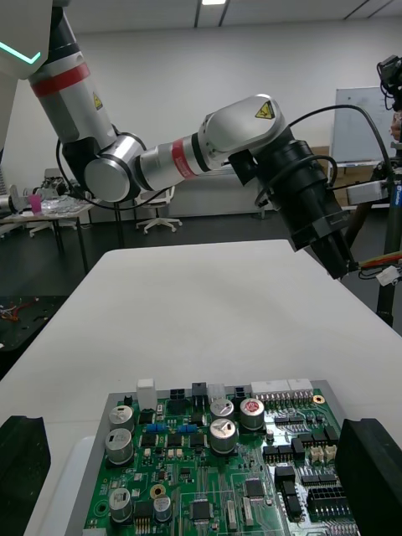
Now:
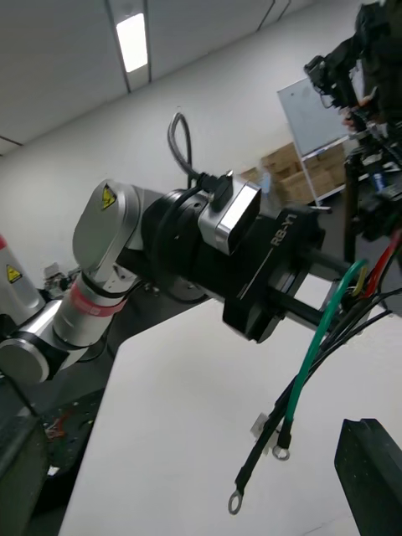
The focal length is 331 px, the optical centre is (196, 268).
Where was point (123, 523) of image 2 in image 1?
[78, 368]
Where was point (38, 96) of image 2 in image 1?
out of view
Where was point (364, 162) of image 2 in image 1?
[394, 171]
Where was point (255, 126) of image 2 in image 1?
[300, 115]
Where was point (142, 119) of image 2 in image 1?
[197, 60]
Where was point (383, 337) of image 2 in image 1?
[347, 313]
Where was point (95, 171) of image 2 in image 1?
[131, 93]
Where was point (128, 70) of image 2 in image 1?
[204, 3]
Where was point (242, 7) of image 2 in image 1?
out of view
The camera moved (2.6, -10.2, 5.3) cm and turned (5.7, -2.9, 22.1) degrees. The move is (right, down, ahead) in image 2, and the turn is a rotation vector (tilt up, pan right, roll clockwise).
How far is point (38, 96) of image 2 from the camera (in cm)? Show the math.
Match in image 1: out of view, so can't triangulate
Depth ≈ 368.1 cm
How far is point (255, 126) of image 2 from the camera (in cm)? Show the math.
Match in image 1: (300, 115)
Lens distortion: small
Corrected for the turn = (300, 115) rotated by (-5.7, 2.9, -22.1) degrees = (256, 121)
Disparity in y = 121 − 126 = -5 px, too small to triangulate
Depth ≈ 462.8 cm
